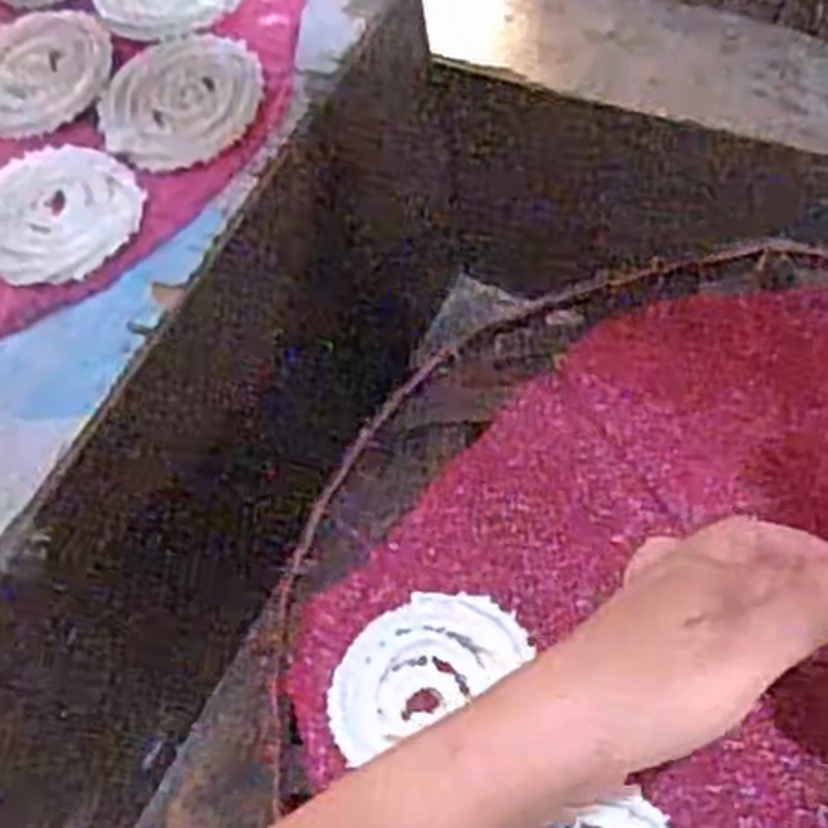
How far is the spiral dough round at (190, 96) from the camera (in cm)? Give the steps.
Edge pixels: (98, 104), (263, 104)
True span ≈ 7.9 cm
Span in the image = 263 - 98 = 165 px
Focal length ≈ 1130 px
Depth = focal length · true span / span in the image = 1130 · 7.9 / 165 = 54.1 cm
